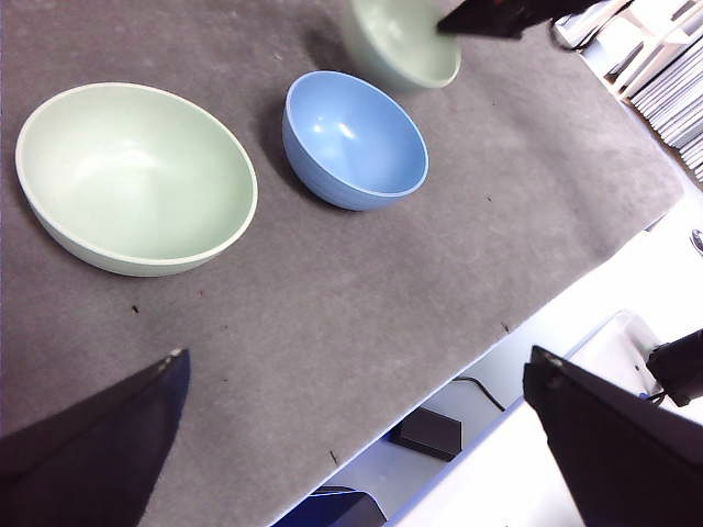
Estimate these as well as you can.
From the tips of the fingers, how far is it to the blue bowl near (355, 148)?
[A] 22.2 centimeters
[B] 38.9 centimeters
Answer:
B
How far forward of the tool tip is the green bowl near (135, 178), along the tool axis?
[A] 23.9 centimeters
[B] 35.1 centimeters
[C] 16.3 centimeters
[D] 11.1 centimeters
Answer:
A
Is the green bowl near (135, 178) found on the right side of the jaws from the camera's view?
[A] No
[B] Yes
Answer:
A
